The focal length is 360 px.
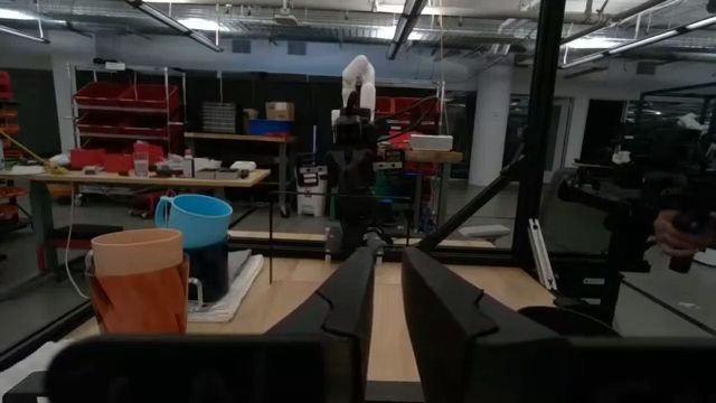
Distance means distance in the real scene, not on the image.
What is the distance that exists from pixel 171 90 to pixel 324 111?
1925mm

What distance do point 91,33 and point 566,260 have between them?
6.207 m

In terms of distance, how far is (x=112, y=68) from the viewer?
14.578ft

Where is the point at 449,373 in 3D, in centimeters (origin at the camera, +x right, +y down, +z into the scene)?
(1.7, 3.2, 6.9)

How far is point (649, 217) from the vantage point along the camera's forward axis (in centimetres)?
75.6

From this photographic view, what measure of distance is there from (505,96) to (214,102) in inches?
155.95

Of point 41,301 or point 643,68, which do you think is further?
point 643,68

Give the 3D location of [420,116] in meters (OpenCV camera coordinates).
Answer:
(0.745, -1.088, 4.507)

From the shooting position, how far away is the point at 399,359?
37.7 cm

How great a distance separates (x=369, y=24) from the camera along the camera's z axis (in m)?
4.667

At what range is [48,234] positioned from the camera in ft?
8.227

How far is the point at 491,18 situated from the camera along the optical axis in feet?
14.550

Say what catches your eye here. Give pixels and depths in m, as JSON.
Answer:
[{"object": "dark mug", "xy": [213, 274], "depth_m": 0.532}]

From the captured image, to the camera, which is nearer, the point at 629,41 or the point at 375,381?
the point at 375,381

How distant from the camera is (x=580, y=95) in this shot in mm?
5236

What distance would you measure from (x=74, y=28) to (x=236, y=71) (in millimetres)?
2161

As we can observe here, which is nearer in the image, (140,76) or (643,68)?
(140,76)

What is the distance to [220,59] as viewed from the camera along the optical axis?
195.77 inches
